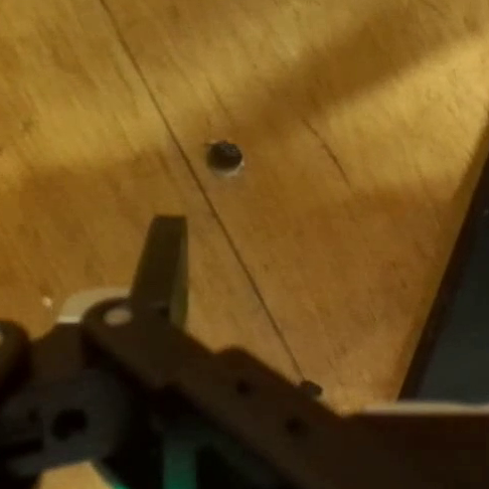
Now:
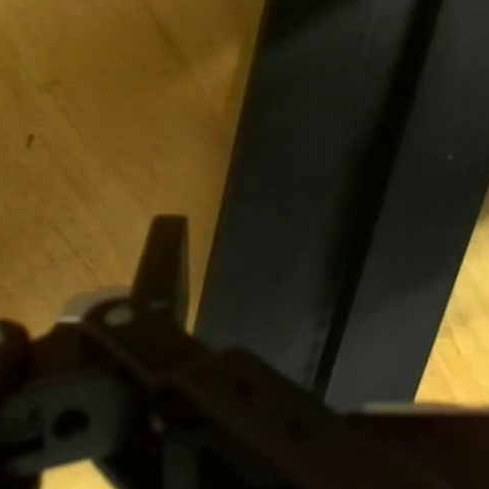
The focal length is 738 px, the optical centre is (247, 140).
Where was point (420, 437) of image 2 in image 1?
on the gripper
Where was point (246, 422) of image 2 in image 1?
on the gripper
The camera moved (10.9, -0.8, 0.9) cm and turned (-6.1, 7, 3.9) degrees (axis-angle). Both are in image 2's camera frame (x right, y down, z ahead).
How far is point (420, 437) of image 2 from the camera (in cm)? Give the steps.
In image 1: it moves with the camera, so can't triangulate
Estimated depth: about 9.1 cm
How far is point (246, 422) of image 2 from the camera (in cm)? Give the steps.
In image 1: it moves with the camera, so can't triangulate
Estimated depth: about 8.5 cm
